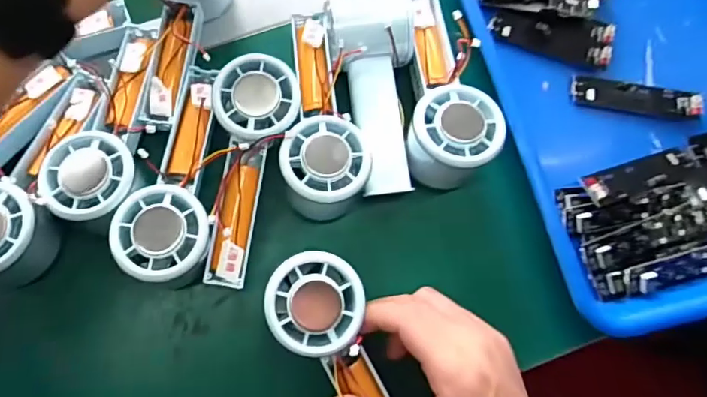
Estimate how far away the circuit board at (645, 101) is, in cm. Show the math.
Edges: (570, 88), (703, 111)
True size ≈ 10.2 cm
Apparent size = √((703 - 570)² + (111 - 88)²) = 135 px
Focal length ≈ 500 px
Depth = focal length × true size / apparent size = 500 × 10.2 / 135 = 37.8 cm
